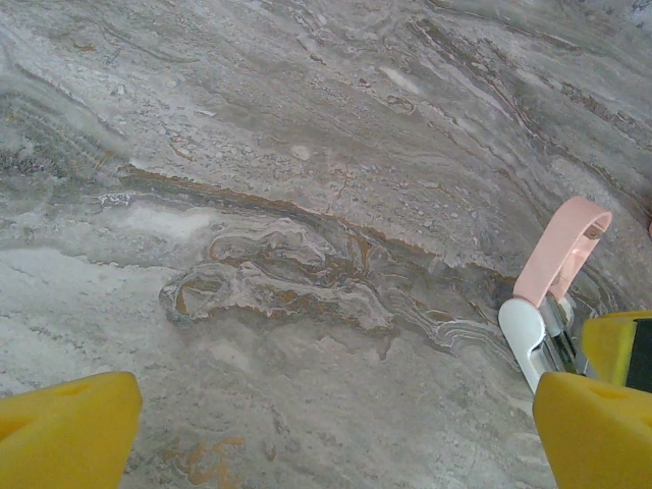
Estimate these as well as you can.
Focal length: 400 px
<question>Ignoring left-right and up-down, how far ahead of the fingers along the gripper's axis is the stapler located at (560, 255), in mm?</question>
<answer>About 101mm.</answer>
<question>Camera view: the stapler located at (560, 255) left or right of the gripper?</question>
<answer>Right.</answer>
